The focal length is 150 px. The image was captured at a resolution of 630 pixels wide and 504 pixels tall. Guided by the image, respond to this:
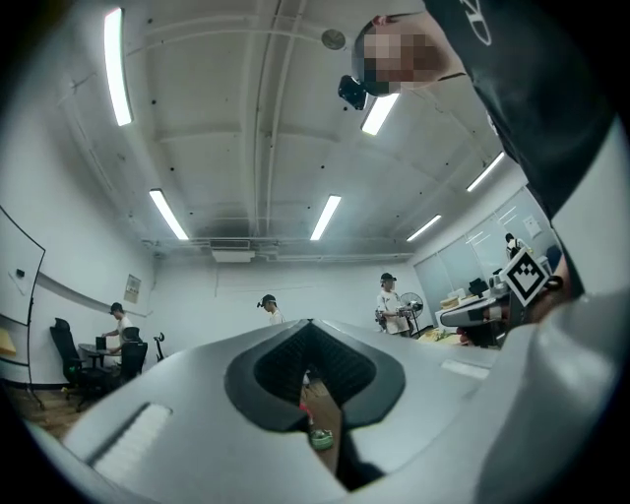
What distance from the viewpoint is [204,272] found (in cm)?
328.5

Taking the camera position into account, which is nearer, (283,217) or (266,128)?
(266,128)

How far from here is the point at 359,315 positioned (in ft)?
12.459

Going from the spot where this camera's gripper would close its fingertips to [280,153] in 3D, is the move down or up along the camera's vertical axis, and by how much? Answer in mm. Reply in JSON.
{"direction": "up", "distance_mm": 1622}

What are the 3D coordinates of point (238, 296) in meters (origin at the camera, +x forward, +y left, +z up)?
(3.277, 1.750, -1.147)

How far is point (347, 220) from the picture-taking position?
4154 mm

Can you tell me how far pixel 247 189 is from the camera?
2413 millimetres

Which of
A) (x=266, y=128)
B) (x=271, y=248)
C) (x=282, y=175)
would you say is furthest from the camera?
(x=271, y=248)

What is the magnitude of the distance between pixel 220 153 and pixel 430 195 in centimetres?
532.2

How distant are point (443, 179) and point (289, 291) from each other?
520.5 cm

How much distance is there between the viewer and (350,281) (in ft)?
13.992

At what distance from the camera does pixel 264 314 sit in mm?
3249

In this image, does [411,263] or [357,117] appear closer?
[357,117]

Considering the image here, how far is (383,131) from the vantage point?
6.552ft

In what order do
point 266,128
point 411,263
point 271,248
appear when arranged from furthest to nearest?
point 411,263, point 271,248, point 266,128

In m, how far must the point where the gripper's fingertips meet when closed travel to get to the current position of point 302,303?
3.745

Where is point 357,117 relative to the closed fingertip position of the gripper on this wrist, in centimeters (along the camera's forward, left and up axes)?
(166.2, -70.4, 207.8)

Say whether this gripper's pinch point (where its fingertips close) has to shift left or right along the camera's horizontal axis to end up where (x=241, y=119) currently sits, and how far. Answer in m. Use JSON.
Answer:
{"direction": "left", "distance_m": 0.941}

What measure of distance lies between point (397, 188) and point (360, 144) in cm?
172.4

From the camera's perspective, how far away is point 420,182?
3178 millimetres

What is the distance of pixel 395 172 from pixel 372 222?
187.1 cm

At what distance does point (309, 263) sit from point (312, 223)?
111.8cm

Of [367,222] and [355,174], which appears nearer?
[355,174]

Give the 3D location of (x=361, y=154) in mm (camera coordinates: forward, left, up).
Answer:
(2379, -928, 1760)

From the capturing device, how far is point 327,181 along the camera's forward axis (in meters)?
2.848

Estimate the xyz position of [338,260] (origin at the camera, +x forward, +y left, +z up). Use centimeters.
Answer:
(418.6, -76.5, -31.6)

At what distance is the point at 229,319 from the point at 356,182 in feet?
13.752
